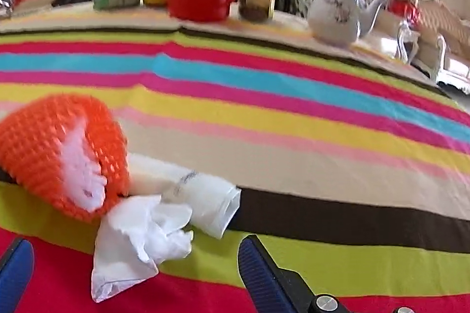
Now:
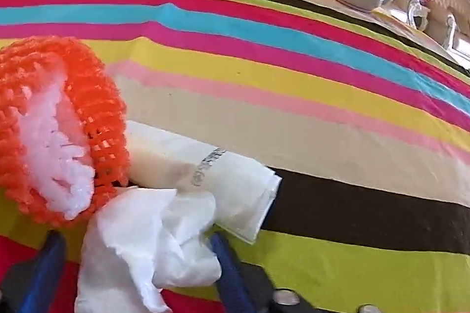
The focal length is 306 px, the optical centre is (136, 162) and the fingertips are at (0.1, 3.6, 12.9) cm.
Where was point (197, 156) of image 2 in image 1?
[177, 176]
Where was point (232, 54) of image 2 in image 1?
[216, 97]
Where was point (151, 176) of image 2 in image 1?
[145, 189]
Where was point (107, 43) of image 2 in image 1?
[110, 91]
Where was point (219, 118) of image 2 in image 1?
[201, 151]
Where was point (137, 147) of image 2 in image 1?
[135, 170]
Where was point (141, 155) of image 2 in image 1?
[138, 175]
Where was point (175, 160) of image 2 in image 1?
[161, 179]
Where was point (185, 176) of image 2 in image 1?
[169, 189]
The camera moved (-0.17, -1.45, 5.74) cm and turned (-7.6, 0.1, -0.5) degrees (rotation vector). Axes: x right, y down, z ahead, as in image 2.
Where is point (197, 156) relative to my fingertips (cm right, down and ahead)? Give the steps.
Same point in image 1: (177, 176)
Lens distortion: small
Without the rotation = (177, 176) rotated by (7.6, -0.1, 0.5) degrees = (177, 136)
Disparity in x = 177 - 197 = -20 px
Pixels from centre = 177 - 136 = 41 px
Depth = (focal length * move right - pixels from centre * move ahead) / disparity = (306 * (-0.17) - 41 * 5.74) / (-20) = (-52.02 - 235.34) / (-20) = -287.36 / (-20) = 14.4 cm
Right of the camera = (x - centre x) * depth / focal length = (197 - 136) * 14.4 / 306 = 2.9 cm
Down from the camera = (y - centre y) * depth / focal length = (156 - 162) * 14.4 / 306 = -0.3 cm
From the fingertips = (right, down, depth) - fingertips = (2.9, -0.3, 14.4) - (0.1, 3.6, 12.9) = (2.8, -3.9, 1.5) cm
If I closed now, would that point be between the fingertips? no
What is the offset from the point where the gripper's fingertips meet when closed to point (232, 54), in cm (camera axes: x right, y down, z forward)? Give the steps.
Same point in image 1: (216, 97)
Lens distortion: too large to triangulate
Depth ~ 26.2 cm
Right of the camera ~ 9.0 cm
Down from the camera ~ -10.1 cm
From the fingertips = (right, down, depth) - fingertips = (9.0, -10.1, 26.2) - (0.1, 3.6, 12.9) = (8.9, -13.7, 13.3) cm
If I closed now, would that point be between the fingertips? no
